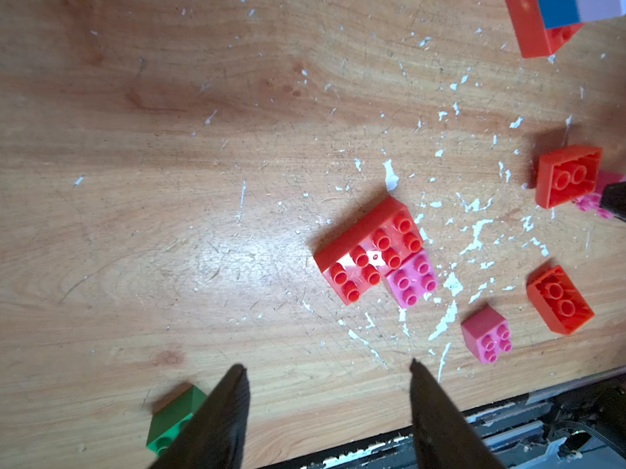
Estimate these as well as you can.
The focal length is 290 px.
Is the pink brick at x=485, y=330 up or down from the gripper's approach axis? down
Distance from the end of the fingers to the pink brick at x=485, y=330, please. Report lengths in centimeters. 20
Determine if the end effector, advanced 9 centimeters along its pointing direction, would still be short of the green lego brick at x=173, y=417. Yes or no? No
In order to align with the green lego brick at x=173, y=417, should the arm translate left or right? left
